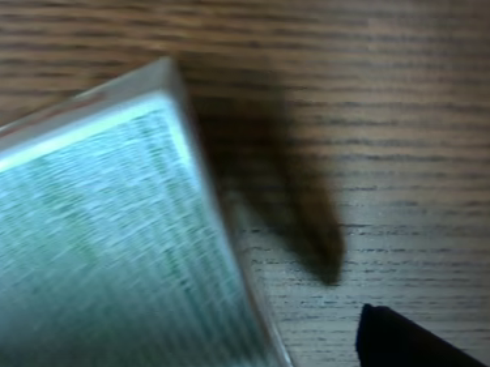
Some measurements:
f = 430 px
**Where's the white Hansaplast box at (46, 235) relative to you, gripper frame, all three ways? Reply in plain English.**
The fingertips will meet the white Hansaplast box after a gripper-frame move of 2.1 cm to the left, 3.8 cm up and 2.2 cm back.

